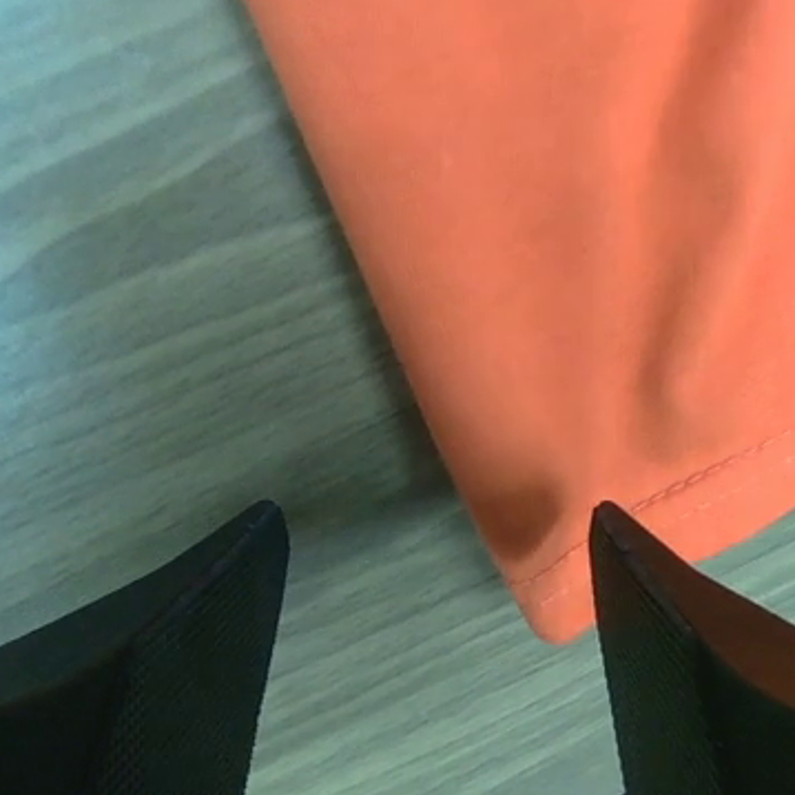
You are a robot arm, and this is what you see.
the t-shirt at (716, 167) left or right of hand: Right.
